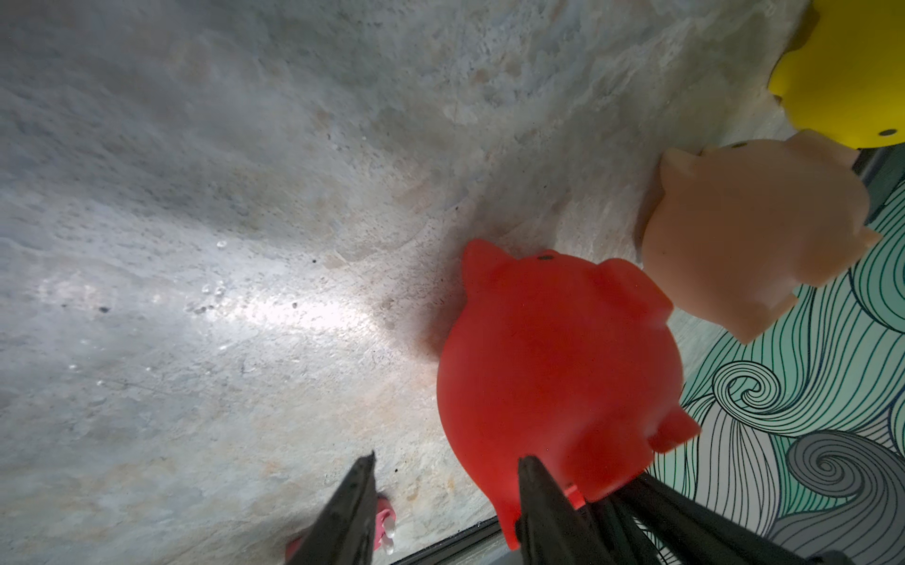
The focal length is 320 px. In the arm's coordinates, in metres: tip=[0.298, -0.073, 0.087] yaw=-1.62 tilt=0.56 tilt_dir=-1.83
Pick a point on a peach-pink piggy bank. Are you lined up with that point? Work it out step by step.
Peach-pink piggy bank: pixel (755, 226)
Going straight down, the gripper lands at: (360, 320)
Offset right in the picture ≈ 0.215 m
Offset up in the picture ≈ 0.021 m
Picture right, in the arm's axes = (cos(yaw), sin(yaw)) = (cos(-1.62), sin(-1.62)) = (-0.049, -0.999)
Picture up, in the arm's axes = (-sin(yaw), cos(yaw)) = (0.999, -0.049)
Move = offset right · picture right + offset up · picture up = 0.215 · (-0.049, -0.999) + 0.021 · (0.999, -0.049) = (0.010, -0.216) m
New position = tip + move = (0.298, -0.073) + (0.010, -0.216) = (0.308, -0.289) m
Length of the move = √(0.010² + (-0.216)²) = 0.216 m
Lined up (within 0.02 m)? 0.216 ≥ 0.02, so no
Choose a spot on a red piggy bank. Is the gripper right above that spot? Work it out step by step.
Red piggy bank: pixel (561, 373)
Going straight down, the gripper lands at: (360, 320)
Offset right in the picture ≈ 0.053 m
Offset up in the picture ≈ 0.004 m
Picture right, in the arm's axes = (cos(yaw), sin(yaw)) = (cos(-1.62), sin(-1.62)) = (-0.049, -0.999)
Picture up, in the arm's axes = (-sin(yaw), cos(yaw)) = (0.999, -0.049)
Move = offset right · picture right + offset up · picture up = 0.053 · (-0.049, -0.999) + 0.004 · (0.999, -0.049) = (0.001, -0.053) m
New position = tip + move = (0.298, -0.073) + (0.001, -0.053) = (0.299, -0.126) m
Length of the move = √(0.001² + (-0.053)²) = 0.053 m
Lined up (within 0.02 m)? 0.053 ≥ 0.02, so no
